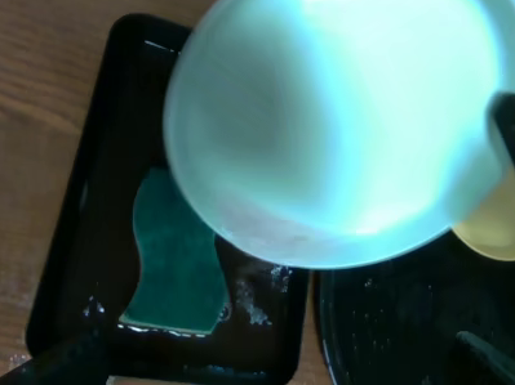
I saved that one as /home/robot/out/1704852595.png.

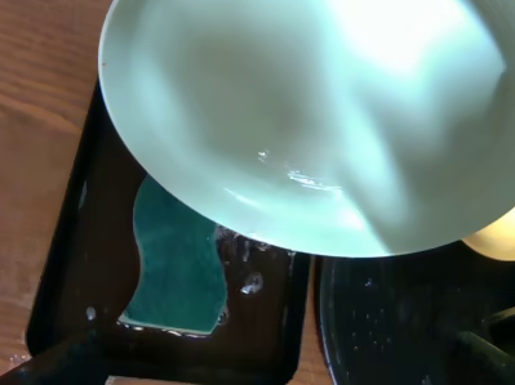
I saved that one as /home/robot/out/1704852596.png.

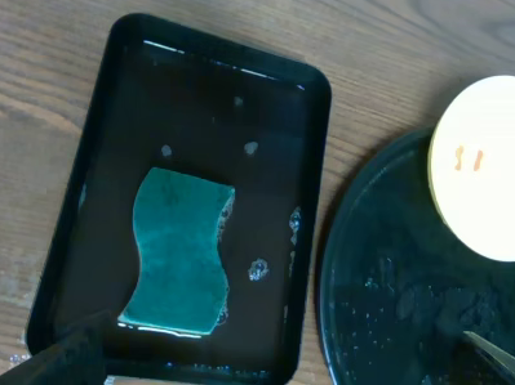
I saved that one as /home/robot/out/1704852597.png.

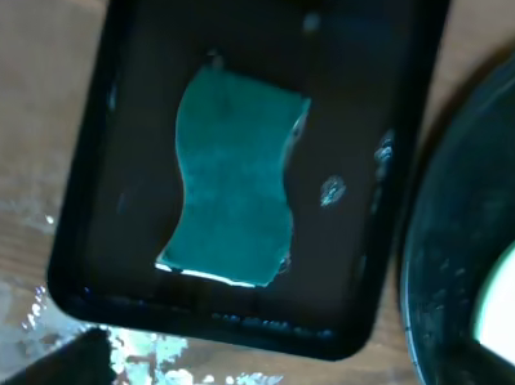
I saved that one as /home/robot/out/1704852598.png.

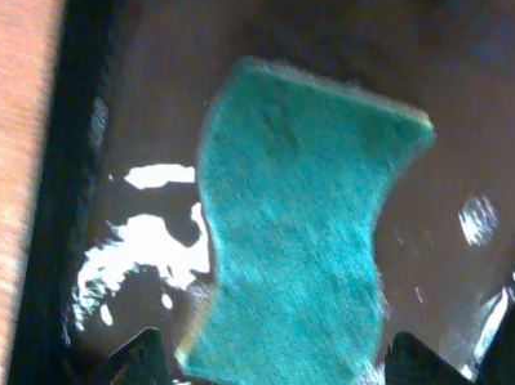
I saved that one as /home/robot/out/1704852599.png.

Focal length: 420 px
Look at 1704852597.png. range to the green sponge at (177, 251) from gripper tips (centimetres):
23.6
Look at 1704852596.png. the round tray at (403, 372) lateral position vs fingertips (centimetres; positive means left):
-11.2
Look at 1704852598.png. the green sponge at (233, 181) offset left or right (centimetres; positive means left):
2.6
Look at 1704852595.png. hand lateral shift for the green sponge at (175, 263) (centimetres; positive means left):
8.0
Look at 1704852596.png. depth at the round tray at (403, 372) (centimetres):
37.4
